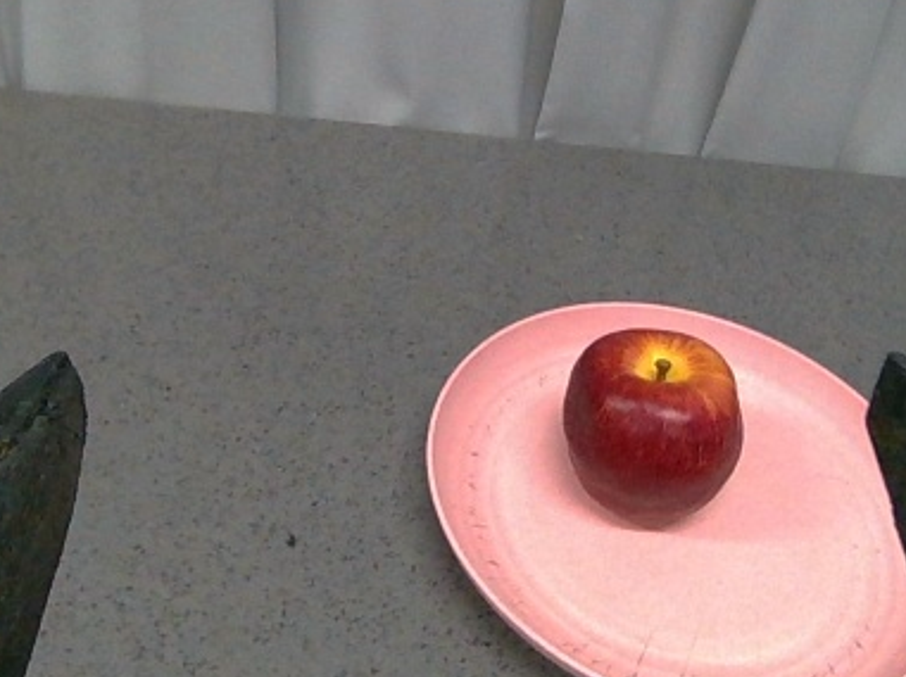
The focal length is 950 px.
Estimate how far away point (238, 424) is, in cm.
47.4
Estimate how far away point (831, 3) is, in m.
0.655
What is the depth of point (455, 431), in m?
0.448
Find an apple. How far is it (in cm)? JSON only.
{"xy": [652, 421], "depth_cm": 39.0}
